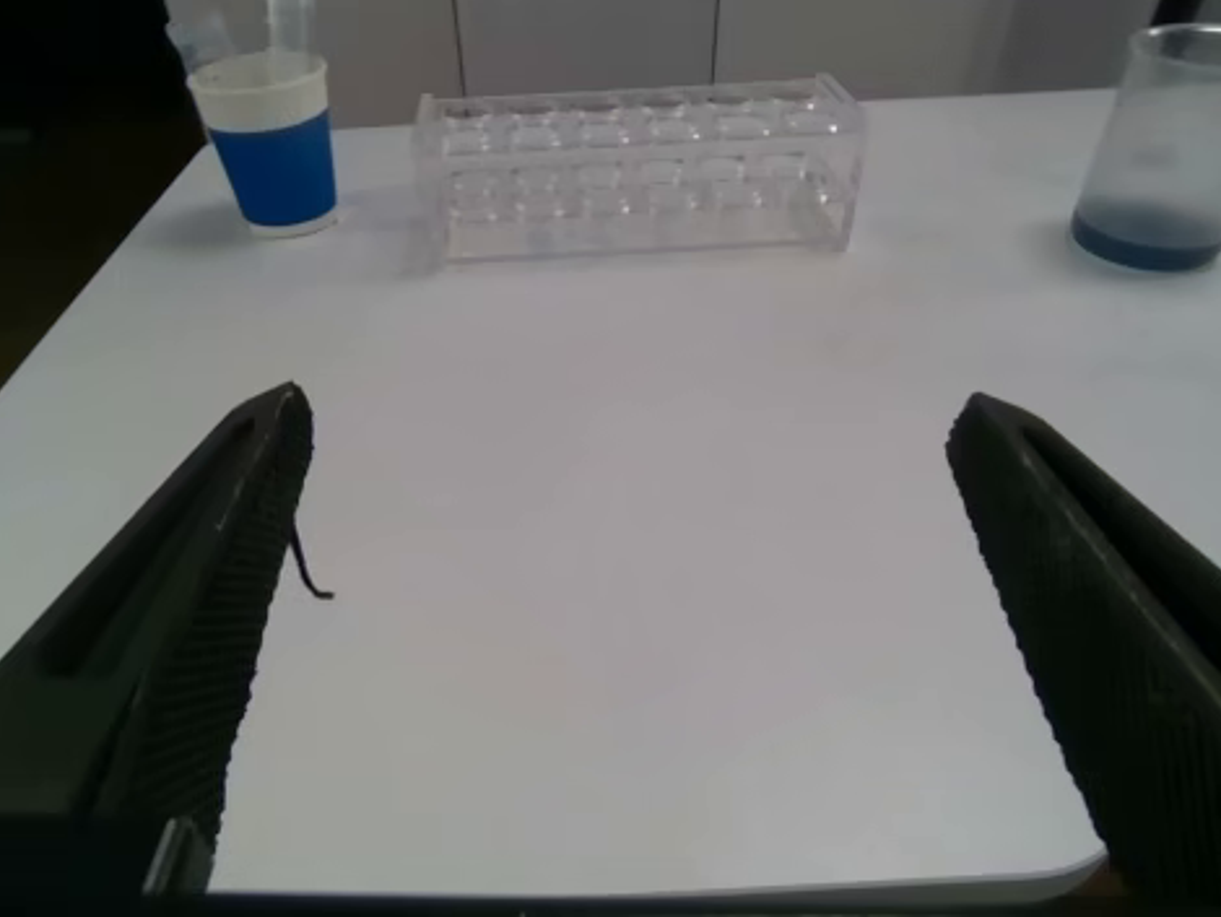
The cup at 258,89 — depth?
Options: 4.1 in | 6.7 in | 17.8 in | 10.9 in
17.8 in
Determine the physical width of the cup at 258,89.
Options: 23.1 in | 11.0 in | 2.5 in | 5.2 in
2.5 in
Measure the cup at 258,89 for me, longest side.
Options: 11.4 in | 4.0 in | 6.8 in | 19.3 in
4.0 in
